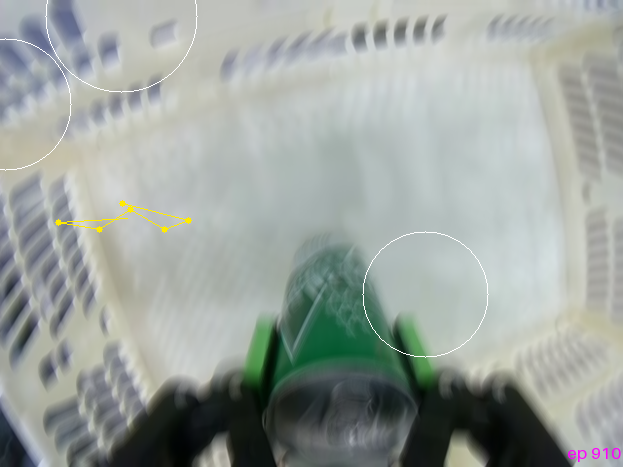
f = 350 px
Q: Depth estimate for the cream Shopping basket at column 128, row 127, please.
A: Roughly 0.201 m.
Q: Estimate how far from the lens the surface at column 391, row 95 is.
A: Roughly 0.217 m.
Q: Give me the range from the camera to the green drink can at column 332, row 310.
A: Roughly 0.127 m.
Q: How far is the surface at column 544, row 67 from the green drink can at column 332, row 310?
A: Roughly 0.253 m.
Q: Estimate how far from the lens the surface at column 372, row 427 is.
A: Roughly 0.105 m.
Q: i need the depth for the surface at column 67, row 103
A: Roughly 0.124 m.
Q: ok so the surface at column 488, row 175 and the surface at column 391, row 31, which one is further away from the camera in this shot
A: The surface at column 488, row 175.
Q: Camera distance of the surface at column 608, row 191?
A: Roughly 0.190 m.
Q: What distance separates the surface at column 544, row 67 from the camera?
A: Roughly 0.211 m.
